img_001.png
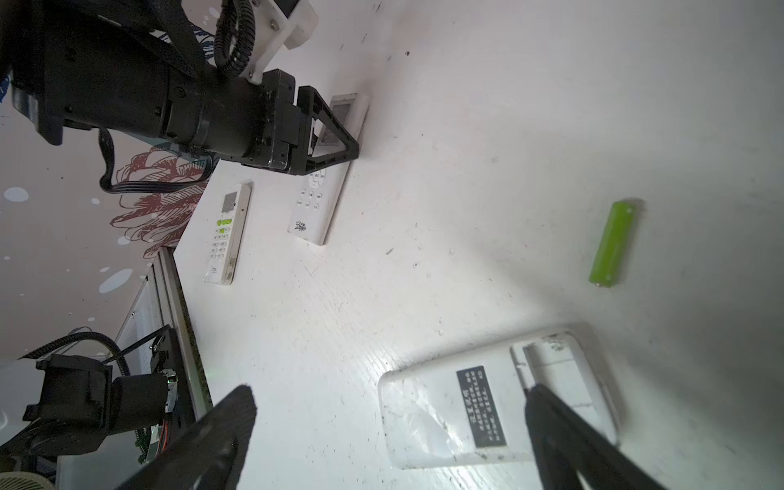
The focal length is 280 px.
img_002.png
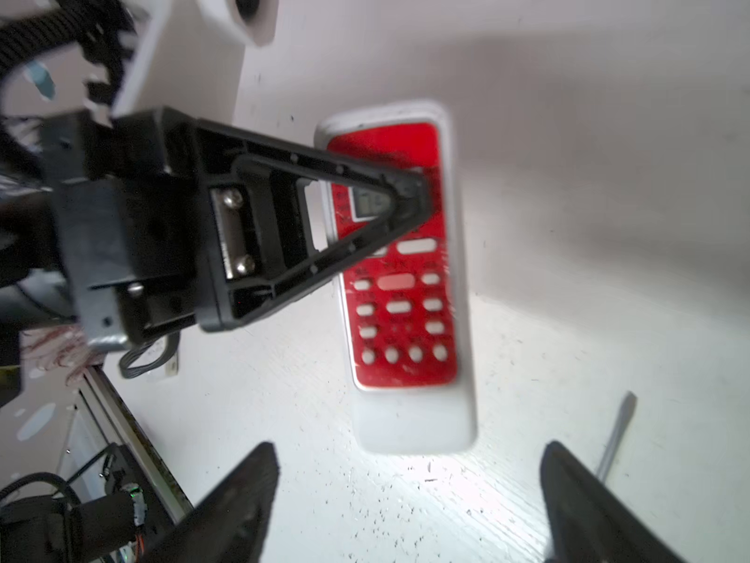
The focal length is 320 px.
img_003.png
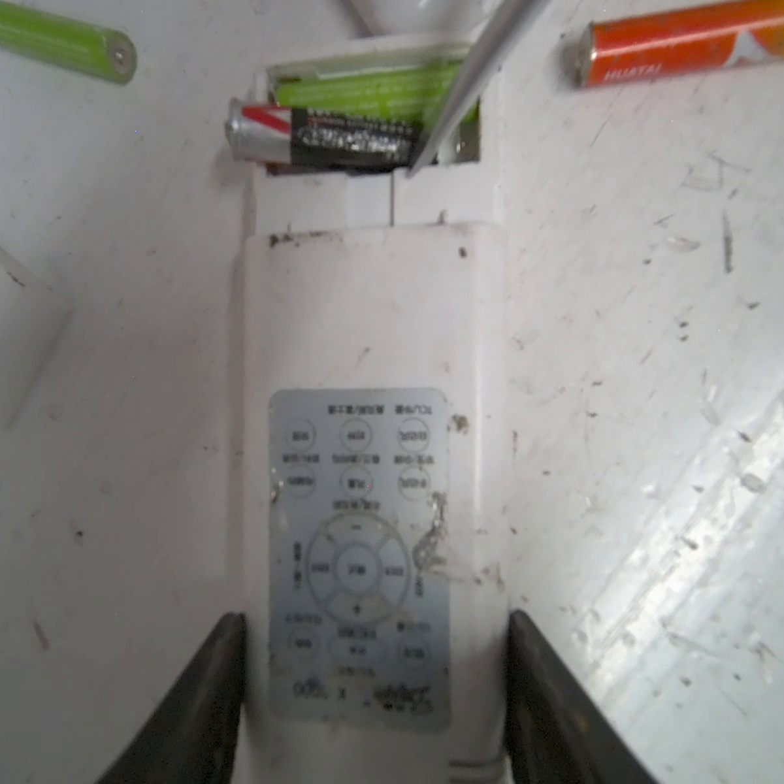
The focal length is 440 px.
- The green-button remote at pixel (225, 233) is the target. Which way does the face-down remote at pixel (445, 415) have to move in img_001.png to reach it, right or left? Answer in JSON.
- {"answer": "left"}
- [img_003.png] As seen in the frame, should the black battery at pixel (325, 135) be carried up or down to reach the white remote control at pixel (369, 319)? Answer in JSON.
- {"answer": "down"}
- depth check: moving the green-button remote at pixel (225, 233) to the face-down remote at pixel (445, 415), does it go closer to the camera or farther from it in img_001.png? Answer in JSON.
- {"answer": "closer"}
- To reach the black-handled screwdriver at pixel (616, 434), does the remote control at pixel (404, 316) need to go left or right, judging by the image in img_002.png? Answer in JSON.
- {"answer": "right"}
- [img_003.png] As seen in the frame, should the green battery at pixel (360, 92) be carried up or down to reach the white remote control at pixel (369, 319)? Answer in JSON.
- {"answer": "down"}
